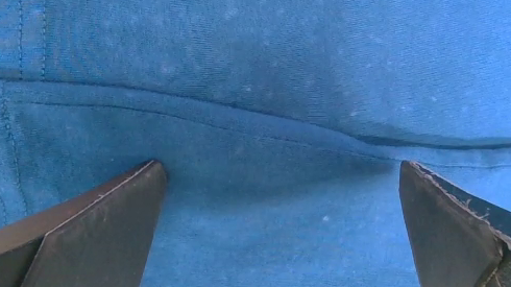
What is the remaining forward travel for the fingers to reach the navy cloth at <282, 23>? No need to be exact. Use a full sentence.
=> Projected onto the approach axis, the distance from the fingertips to the navy cloth at <282, 23> comes to 4 cm.
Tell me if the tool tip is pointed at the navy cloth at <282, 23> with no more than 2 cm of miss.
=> No.
